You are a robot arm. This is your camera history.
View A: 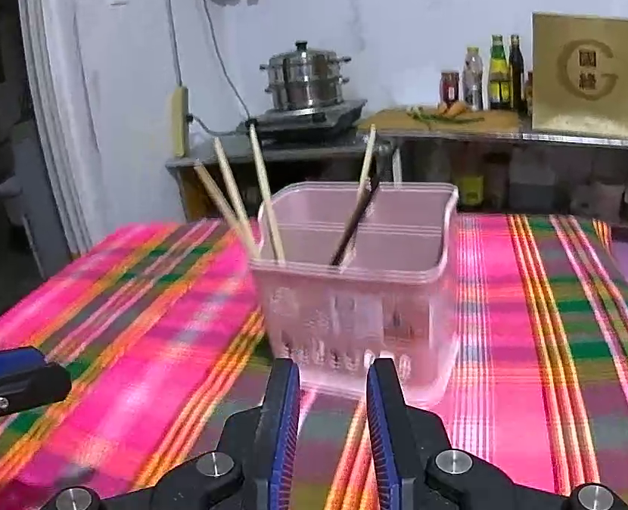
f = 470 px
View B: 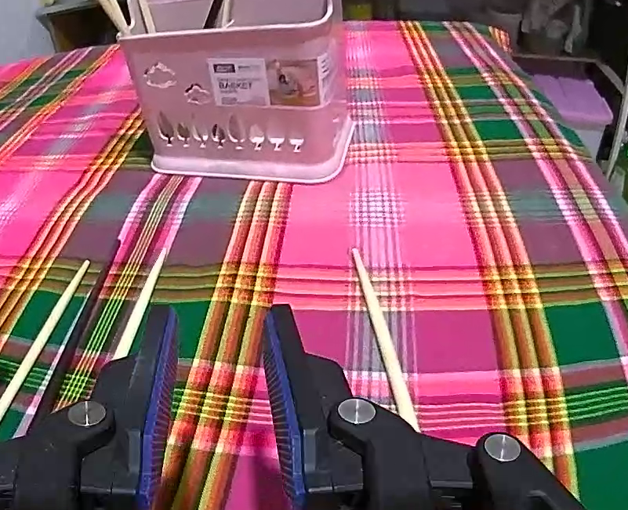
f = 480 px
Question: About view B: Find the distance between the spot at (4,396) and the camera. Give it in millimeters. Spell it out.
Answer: Two hundred millimetres

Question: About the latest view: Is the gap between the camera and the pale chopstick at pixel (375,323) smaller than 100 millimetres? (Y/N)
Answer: N

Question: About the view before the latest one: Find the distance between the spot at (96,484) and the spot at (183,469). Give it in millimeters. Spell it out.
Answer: Two hundred eighty-three millimetres

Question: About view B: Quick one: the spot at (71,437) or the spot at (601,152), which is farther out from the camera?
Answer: The spot at (601,152)

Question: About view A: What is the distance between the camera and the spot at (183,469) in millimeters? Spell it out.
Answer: Seventy-five millimetres

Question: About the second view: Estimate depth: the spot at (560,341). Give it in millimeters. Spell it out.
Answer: Two hundred fourteen millimetres

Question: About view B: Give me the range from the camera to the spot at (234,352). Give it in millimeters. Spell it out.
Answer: Two hundred twenty-four millimetres

